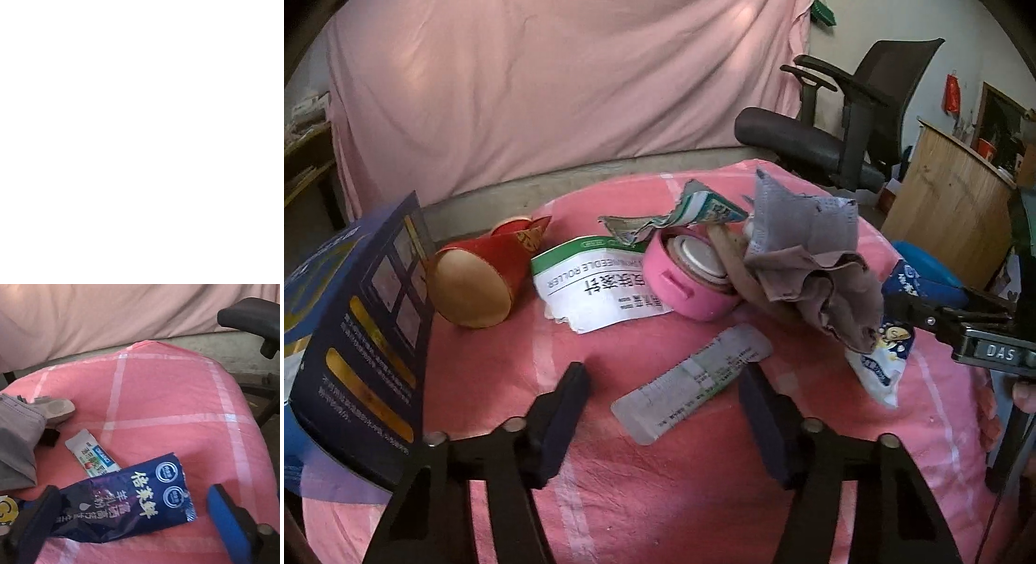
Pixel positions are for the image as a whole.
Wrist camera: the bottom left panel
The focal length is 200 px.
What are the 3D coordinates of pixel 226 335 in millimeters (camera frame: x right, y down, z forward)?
(484, -494, 981)

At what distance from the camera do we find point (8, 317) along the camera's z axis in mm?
892

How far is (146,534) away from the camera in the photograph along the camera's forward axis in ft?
0.325

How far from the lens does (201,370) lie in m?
0.209

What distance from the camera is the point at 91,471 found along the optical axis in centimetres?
13.9

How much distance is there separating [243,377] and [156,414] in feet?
3.755

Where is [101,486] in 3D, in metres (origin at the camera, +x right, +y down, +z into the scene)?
(-0.022, 0.036, 0.113)

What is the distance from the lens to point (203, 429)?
0.151 metres

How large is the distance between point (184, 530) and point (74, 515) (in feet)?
0.204

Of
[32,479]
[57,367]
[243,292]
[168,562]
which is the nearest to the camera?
[168,562]

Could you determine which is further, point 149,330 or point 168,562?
point 149,330

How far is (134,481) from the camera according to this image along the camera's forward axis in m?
0.112

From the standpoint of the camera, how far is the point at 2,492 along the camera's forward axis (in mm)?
124

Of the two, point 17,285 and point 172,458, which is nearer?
point 172,458

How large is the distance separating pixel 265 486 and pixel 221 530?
0.052 m

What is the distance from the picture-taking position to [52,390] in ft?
0.733

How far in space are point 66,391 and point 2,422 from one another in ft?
0.337
